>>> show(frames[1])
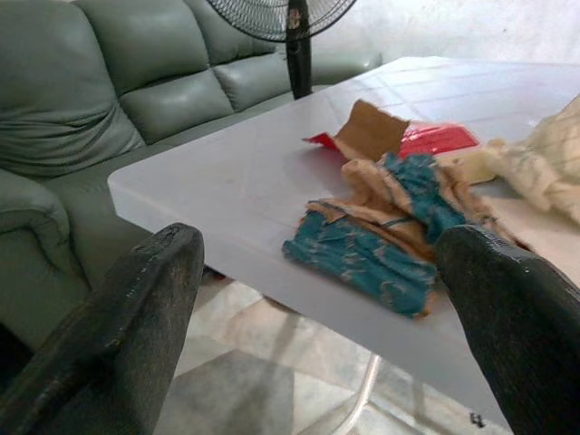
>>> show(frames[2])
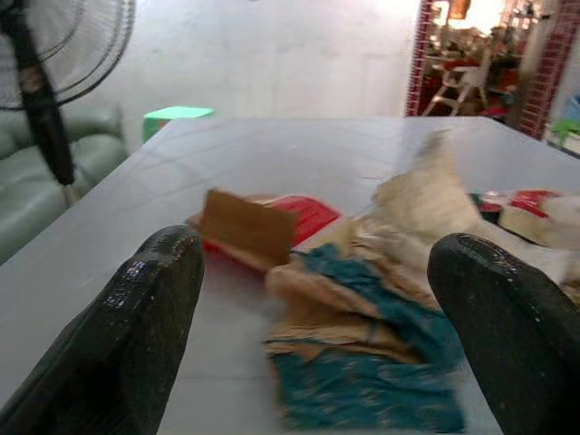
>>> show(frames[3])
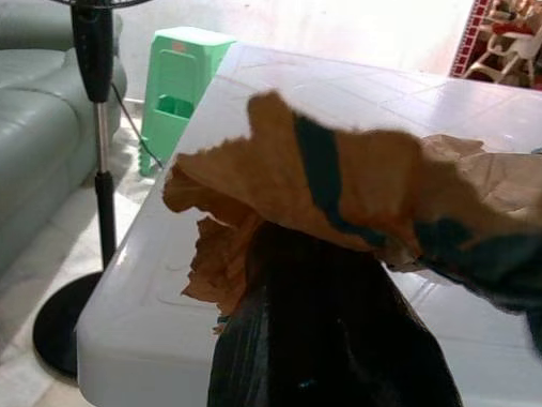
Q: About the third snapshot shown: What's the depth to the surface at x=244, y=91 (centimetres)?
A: Around 58.0 cm.
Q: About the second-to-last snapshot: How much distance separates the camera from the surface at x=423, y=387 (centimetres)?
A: The camera is 20.1 cm from the surface at x=423, y=387.
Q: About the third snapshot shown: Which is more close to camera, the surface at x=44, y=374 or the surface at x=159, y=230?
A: It looks like the surface at x=159, y=230 is nearer.
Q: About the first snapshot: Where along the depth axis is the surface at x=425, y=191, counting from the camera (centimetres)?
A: Roughly 22.4 cm from the viewpoint.
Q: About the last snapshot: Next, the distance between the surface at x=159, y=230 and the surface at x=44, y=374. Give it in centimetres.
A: About 86.4 cm apart.
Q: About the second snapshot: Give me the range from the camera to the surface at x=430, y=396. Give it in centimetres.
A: The depth is 19.9 cm.
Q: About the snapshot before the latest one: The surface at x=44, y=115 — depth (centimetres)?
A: Looks like 73.1 cm.
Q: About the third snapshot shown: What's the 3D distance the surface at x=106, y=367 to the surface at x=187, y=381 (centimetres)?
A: Straight line: 3.8 cm.
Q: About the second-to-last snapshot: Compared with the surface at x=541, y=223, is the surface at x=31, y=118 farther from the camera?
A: Yep
